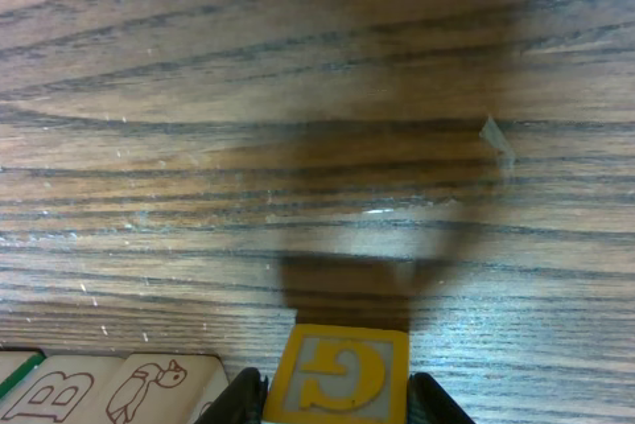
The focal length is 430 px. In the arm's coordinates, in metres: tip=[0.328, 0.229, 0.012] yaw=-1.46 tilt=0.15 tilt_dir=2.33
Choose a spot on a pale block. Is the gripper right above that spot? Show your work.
Pale block: at (334, 411)
Going straight down, the gripper lands at: (346, 393)
Offset right in the picture ~ -0.002 m
Offset up in the picture ~ 0.004 m
Picture right, in the arm's axes = (cos(yaw), sin(yaw)) = (cos(-1.46), sin(-1.46)) = (0.111, -0.994)
Picture up, in the arm's axes = (-sin(yaw), cos(yaw)) = (0.994, 0.111)
Move = offset right * picture right + offset up * picture up = -0.002 * (0.111, -0.994) + 0.004 * (0.994, 0.111) = (0.004, 0.002) m
Goal = tip + move = (0.328, 0.229) + (0.004, 0.002) = (0.332, 0.231) m
Distance to move = sqrt(0.004**2 + 0.002**2) = 0.004 m
Lined up (within 0.02 m)? 0.004 < 0.02, so yes
